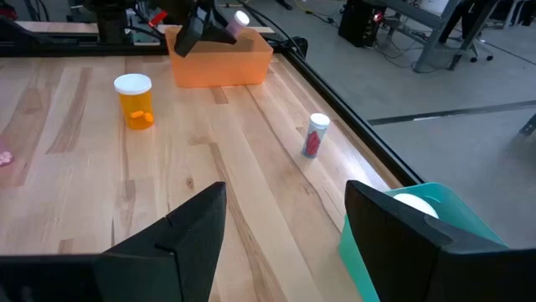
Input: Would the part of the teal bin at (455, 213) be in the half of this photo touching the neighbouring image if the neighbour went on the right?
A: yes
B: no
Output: A
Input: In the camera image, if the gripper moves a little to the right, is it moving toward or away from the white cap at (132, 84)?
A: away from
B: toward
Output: A
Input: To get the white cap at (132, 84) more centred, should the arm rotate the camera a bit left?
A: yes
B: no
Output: A
